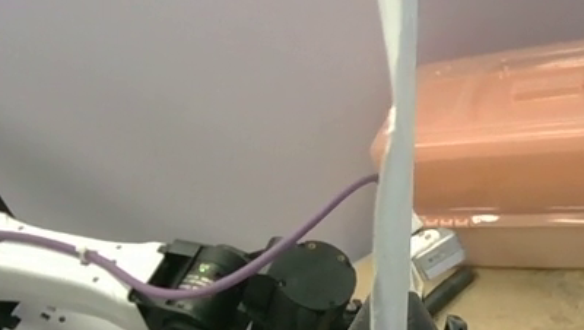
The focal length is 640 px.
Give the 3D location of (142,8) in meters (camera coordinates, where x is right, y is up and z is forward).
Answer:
(-0.163, 0.174, 0.774)

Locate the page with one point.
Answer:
[394, 126]

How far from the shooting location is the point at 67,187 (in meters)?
0.848

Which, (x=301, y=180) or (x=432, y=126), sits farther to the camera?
(x=301, y=180)

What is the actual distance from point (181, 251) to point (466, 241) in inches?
15.44

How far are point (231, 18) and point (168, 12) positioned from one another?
7.0cm

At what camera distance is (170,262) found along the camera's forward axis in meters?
0.507

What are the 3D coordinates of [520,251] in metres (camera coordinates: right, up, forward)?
(0.277, -0.104, 0.734)

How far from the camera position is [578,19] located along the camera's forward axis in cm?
89.0

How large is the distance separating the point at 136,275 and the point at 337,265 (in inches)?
6.25

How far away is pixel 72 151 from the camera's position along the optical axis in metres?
0.829

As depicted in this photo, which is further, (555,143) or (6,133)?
(6,133)

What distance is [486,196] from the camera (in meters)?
0.699

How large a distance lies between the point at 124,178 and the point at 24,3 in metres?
0.227

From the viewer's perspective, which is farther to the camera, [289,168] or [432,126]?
[289,168]

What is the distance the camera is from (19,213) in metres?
0.851

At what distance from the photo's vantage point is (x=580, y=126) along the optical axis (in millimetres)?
611

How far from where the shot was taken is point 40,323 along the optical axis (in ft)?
2.005
